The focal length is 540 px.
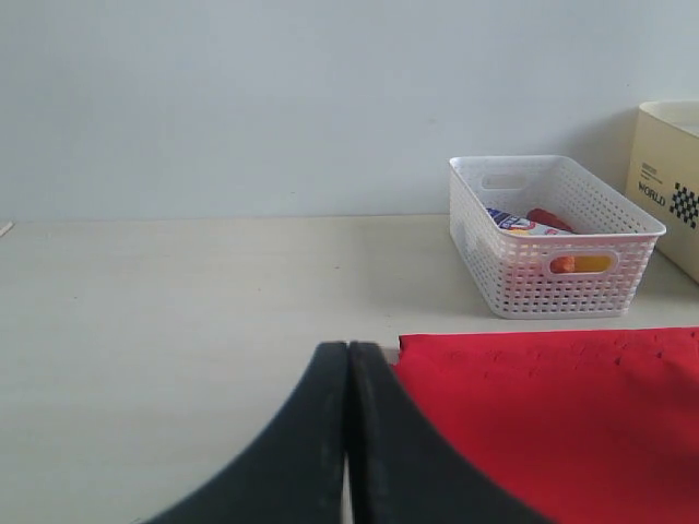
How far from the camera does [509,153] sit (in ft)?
2.144

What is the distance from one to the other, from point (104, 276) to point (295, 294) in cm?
20.0

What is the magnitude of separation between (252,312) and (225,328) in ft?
0.100

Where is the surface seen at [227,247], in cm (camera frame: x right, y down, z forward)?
(-13.6, 1.1, 61.0)

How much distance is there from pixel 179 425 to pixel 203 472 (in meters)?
0.046

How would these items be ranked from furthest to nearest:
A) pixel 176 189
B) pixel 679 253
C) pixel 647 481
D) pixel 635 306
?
pixel 176 189 > pixel 679 253 > pixel 635 306 > pixel 647 481

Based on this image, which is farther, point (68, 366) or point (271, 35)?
point (271, 35)

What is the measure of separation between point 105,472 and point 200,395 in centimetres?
7.9

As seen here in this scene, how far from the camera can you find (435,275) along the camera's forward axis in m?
0.553

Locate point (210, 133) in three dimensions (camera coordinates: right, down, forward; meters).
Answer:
(-0.158, -0.120, 0.621)

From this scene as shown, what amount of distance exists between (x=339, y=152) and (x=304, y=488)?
590 millimetres

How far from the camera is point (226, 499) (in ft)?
0.202

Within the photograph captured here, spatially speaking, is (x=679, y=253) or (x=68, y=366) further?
(x=679, y=253)

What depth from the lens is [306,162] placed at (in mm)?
644

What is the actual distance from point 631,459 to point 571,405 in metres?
0.050

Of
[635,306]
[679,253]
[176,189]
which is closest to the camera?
[635,306]

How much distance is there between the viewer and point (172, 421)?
1.238 feet

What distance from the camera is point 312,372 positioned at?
0.099m

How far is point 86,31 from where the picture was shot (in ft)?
1.839

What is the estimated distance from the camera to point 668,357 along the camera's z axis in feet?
1.405

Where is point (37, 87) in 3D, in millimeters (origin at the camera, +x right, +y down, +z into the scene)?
(-334, -162, 586)

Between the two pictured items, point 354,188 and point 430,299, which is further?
point 354,188

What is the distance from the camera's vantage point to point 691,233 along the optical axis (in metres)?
0.538
